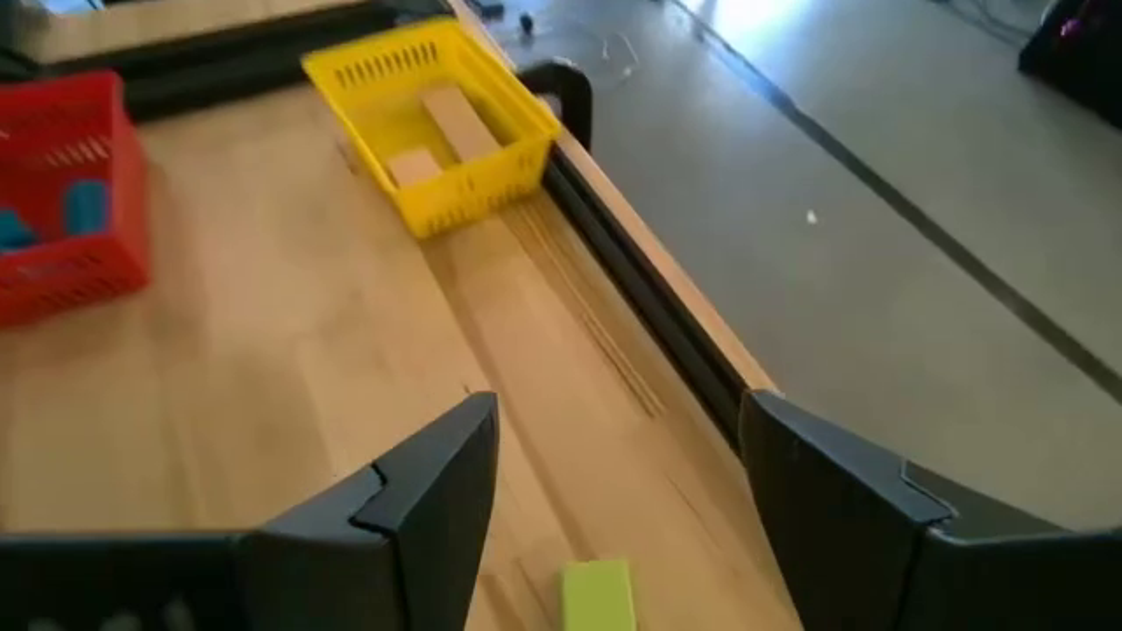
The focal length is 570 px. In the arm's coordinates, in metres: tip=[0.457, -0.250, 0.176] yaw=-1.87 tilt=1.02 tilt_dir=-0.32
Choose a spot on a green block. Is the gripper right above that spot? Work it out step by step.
Green block: pixel (596, 593)
Going straight down, the gripper lands at: (580, 600)
Offset right in the image ≈ 0.008 m
Offset up in the image ≈ 0.002 m
Image right, in the arm's axes = (cos(yaw), sin(yaw)) = (cos(-1.87), sin(-1.87)) = (-0.295, -0.956)
Image up, in the arm's axes = (-sin(yaw), cos(yaw)) = (0.956, -0.295)
Move = offset right × image right + offset up × image up = 0.008 × (-0.295, -0.956) + 0.002 × (0.956, -0.295) = (0.000, -0.008) m
Target = tip + move = (0.457, -0.250) + (0.000, -0.008) = (0.457, -0.258) m
Length of the move = √(0.000² + (-0.008)²) = 0.008 m
Lined up (within 0.02 m)? 0.008 < 0.02, so yes
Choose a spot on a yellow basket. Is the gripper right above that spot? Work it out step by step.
Yellow basket: pixel (440, 123)
Going straight down, the gripper lands at: (580, 600)
Offset right in the image ≈ -0.099 m
Offset up in the image ≈ 0.304 m
Image right, in the arm's axes = (cos(yaw), sin(yaw)) = (cos(-1.87), sin(-1.87)) = (-0.295, -0.956)
Image up, in the arm's axes = (-sin(yaw), cos(yaw)) = (0.956, -0.295)
Move = offset right × image right + offset up × image up = -0.099 × (-0.295, -0.956) + 0.304 × (0.956, -0.295) = (0.320, 0.005) m
Target = tip + move = (0.457, -0.250) + (0.320, 0.005) = (0.777, -0.245) m
Length of the move = √(0.320² + 0.005²) = 0.320 m
Lined up (within 0.02 m)? 0.320 ≥ 0.02, so no
